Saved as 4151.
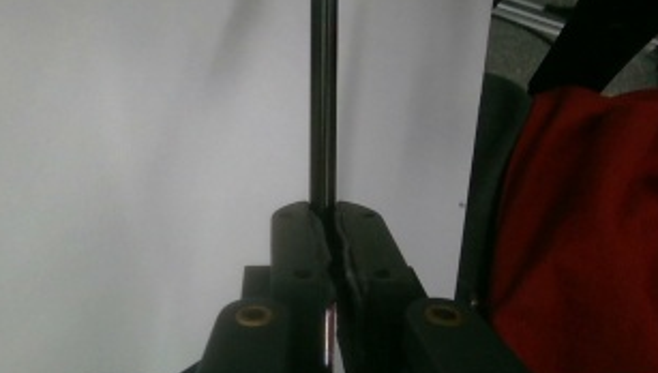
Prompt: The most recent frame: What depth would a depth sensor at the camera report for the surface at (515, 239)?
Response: The camera is 10.5 inches from the surface at (515, 239).

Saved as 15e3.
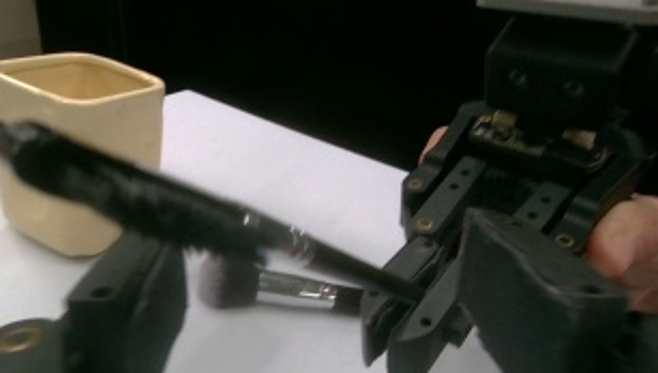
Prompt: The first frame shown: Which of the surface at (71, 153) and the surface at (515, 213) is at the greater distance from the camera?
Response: That's the surface at (515, 213).

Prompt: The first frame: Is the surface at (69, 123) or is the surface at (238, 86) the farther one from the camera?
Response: The surface at (238, 86) is farther.

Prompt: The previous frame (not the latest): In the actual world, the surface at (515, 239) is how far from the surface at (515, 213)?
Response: Just about 0.7 inches.

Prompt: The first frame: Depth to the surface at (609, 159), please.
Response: Approximately 10.1 inches.

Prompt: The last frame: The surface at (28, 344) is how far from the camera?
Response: About 2.3 inches from the camera.

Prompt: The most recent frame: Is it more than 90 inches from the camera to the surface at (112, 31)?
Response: No.

